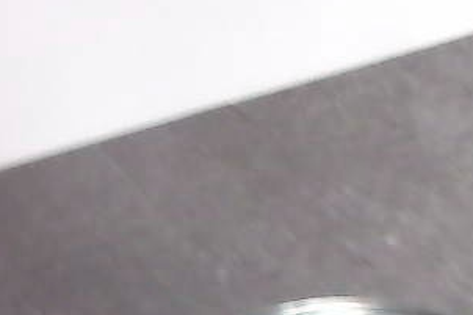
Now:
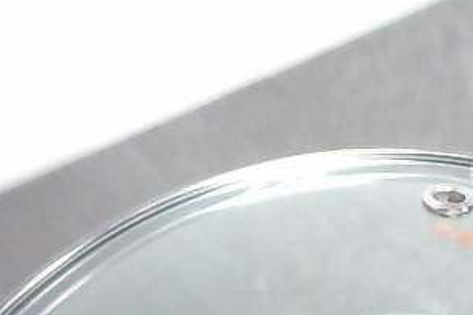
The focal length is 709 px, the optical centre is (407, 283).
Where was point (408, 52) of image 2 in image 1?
[363, 98]
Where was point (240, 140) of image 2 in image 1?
[206, 156]
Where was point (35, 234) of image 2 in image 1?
[2, 219]
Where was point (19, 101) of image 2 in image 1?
[2, 95]
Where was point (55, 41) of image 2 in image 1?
[45, 45]
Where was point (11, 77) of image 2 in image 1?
out of view
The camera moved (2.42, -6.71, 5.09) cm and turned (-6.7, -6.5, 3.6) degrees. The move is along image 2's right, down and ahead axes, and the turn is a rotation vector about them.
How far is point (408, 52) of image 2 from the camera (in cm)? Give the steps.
Same point in image 1: (363, 98)
Lens distortion: small
Without the rotation = (363, 98) rotated by (6.7, 6.5, -3.6) degrees = (429, 7)
Parallax in y = 7 - 52 = -45 px
Pixels from centre = 7 - 283 = -276 px
Depth = (focal length * move down - pixels from centre * move ahead) / parallax = (709 * (-6.71) - (-276) * 5.09) / (-45) = (-4757.39 - (-1404.84)) / (-45) = -3352.55 / (-45) = 74.5 cm
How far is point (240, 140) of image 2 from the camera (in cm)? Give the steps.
Same point in image 1: (206, 156)
Lens distortion: small
Without the rotation = (206, 156) rotated by (6.7, 6.5, -3.6) degrees = (276, 83)
Parallax in y = 83 - 140 = -57 px
Pixels from centre = 83 - 283 = -200 px
Depth = (focal length * move down - pixels from centre * move ahead) / parallax = (709 * (-6.71) - (-200) * 5.09) / (-57) = (-4757.39 - (-1018)) / (-57) = -3739.39 / (-57) = 65.6 cm
